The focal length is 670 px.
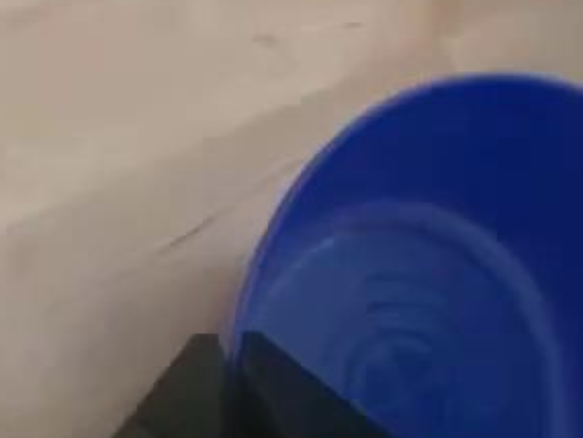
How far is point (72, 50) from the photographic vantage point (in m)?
0.169

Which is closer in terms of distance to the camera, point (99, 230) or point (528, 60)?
point (99, 230)

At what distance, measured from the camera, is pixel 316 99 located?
8.03 inches

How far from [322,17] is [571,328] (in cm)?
11.4

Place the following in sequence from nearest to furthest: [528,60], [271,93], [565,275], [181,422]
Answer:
[181,422], [565,275], [271,93], [528,60]

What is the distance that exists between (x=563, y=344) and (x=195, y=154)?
0.101m

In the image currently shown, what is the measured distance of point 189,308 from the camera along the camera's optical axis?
0.163 metres

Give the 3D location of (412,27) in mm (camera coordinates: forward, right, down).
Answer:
(234, 38, -63)

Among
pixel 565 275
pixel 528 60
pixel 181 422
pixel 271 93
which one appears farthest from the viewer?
pixel 528 60

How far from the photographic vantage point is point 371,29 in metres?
0.224

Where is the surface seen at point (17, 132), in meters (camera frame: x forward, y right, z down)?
(0.154, -0.066, -0.021)

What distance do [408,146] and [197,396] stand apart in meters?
0.084

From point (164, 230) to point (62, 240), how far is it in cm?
2.6

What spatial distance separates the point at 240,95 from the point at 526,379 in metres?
0.103

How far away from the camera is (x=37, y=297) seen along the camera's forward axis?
14.5 cm

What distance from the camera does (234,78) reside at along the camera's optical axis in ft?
0.629

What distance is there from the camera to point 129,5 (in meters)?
0.182

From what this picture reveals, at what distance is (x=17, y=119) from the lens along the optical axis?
155 mm

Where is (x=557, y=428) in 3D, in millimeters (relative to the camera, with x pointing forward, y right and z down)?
(170, 62, 50)

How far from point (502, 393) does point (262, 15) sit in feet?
0.404

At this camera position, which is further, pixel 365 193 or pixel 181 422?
pixel 365 193

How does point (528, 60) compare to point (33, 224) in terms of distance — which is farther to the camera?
point (528, 60)

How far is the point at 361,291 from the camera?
155mm
